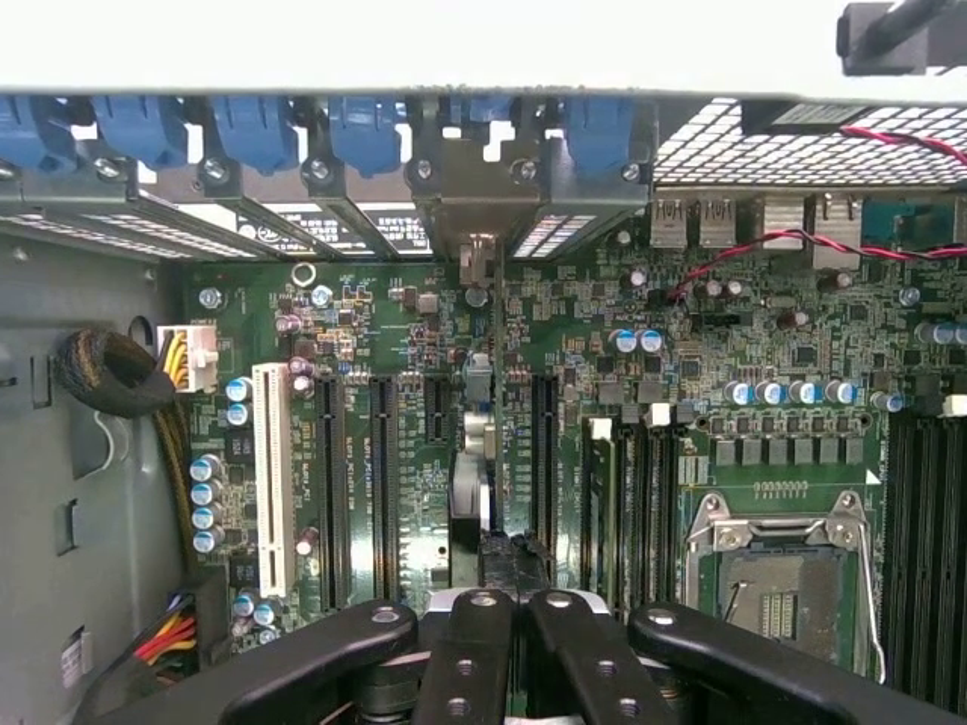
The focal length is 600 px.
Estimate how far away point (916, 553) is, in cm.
23.8
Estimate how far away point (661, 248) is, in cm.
21.3
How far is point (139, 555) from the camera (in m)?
0.204
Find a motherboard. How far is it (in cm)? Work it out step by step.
Position in the image: (680, 446)
Opposite edges: (192, 424), (888, 453)
Size in pixels = √((888 - 192)² + (453 - 424)²) = 697 px
True size ≈ 27.4 cm
Distance = focal length × true size / size in pixels = 600 × 27.4 / 697 = 23.6 cm
